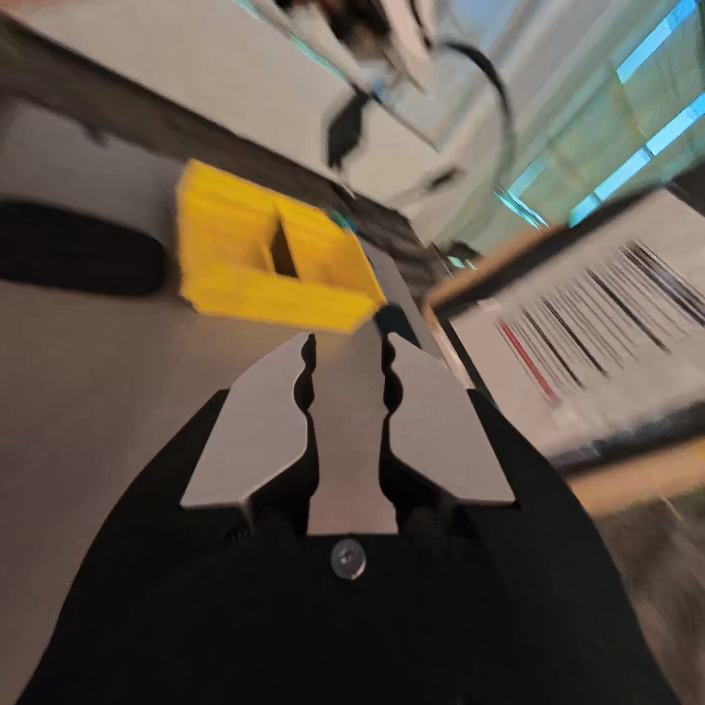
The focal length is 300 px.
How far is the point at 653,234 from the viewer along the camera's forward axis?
0.34 metres

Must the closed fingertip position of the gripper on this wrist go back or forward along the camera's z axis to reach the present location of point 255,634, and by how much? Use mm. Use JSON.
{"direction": "back", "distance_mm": 103}

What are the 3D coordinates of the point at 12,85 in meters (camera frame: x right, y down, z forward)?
(-1.679, -1.321, 1.461)

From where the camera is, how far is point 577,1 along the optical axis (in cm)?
231.2

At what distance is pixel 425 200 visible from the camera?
3.45 metres

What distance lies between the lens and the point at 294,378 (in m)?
0.10

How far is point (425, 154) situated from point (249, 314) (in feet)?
11.05

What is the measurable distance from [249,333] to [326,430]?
183 mm

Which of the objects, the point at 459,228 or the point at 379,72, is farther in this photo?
the point at 459,228

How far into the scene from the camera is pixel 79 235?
14.47 inches

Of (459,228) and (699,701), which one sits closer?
(699,701)

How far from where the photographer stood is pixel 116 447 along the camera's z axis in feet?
0.93

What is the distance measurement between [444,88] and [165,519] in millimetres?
3647

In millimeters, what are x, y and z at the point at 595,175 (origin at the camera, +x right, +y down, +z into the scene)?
(3336, -2437, 4069)

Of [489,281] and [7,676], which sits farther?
[489,281]

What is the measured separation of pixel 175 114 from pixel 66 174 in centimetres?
240.2

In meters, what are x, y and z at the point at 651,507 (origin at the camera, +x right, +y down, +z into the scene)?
(2.598, 1.346, 2.572)

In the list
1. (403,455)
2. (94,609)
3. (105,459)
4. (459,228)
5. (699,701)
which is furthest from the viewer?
(459,228)

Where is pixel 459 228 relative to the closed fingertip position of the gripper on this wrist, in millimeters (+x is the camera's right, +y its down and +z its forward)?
(1256, -1447, 3334)

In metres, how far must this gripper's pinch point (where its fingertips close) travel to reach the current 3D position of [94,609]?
0.12

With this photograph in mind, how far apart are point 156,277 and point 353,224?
101.17 inches

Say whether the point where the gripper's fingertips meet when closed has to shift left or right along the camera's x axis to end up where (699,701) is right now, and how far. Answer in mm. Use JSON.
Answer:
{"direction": "right", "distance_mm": 1744}

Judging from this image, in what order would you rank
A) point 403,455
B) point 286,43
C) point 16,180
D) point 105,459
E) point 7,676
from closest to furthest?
point 403,455
point 7,676
point 105,459
point 16,180
point 286,43

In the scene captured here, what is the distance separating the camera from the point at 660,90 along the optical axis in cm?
329.7

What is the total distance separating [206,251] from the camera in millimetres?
486

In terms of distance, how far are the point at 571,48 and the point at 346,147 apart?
11.234 ft

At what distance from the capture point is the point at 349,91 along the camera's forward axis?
2405 millimetres
